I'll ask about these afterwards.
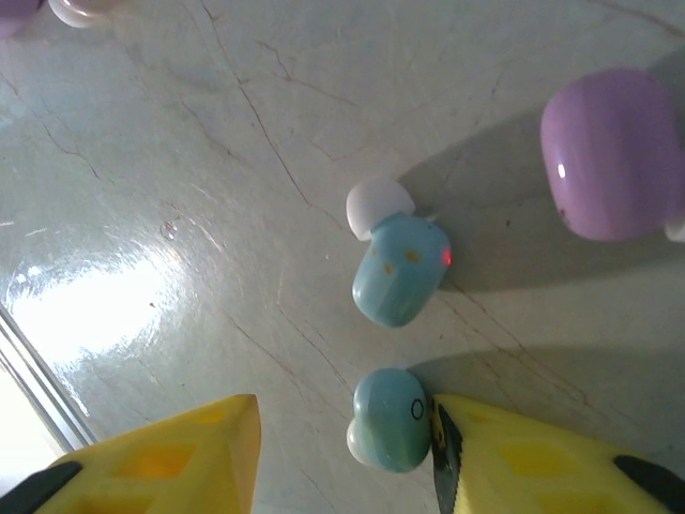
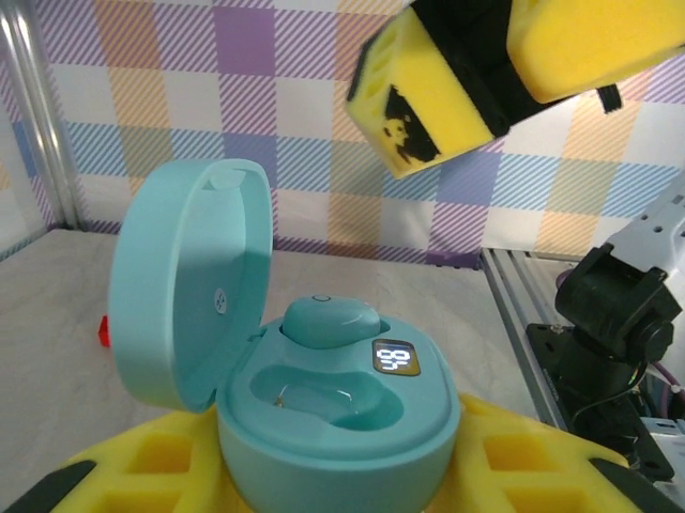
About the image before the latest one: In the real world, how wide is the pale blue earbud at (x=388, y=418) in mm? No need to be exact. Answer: 17 millimeters.
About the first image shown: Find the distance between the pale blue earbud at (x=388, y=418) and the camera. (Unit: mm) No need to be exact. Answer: 86 millimeters.
